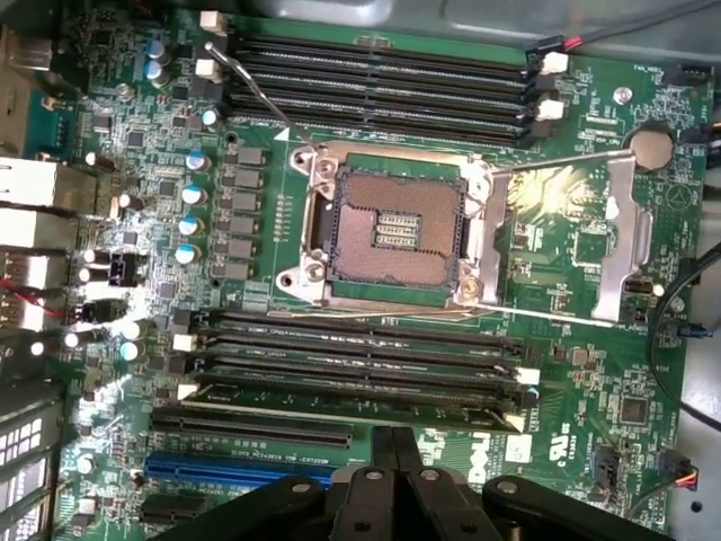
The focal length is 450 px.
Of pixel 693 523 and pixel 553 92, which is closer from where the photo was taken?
pixel 553 92

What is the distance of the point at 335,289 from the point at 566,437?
130 mm

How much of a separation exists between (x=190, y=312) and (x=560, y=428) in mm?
177

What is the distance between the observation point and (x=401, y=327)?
205mm

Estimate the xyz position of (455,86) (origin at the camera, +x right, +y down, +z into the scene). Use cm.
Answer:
(4.4, -8.7, 20.3)

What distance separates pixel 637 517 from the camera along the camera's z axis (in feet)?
0.687

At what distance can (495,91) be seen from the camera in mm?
203

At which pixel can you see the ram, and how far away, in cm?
[349,402], 19.1 cm

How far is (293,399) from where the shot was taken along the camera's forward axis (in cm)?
18.7

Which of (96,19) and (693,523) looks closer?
(96,19)

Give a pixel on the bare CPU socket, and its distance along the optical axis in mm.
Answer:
[389,232], 207 mm

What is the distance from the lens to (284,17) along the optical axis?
204mm

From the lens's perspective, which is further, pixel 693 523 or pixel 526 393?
pixel 693 523

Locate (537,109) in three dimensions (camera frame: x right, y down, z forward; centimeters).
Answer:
(7.8, -7.3, 19.3)

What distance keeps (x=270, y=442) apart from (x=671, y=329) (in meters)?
0.192

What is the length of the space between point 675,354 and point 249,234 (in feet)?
0.684

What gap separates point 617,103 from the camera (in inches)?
8.18

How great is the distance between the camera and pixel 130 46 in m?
0.203

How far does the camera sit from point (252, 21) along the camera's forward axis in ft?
0.664
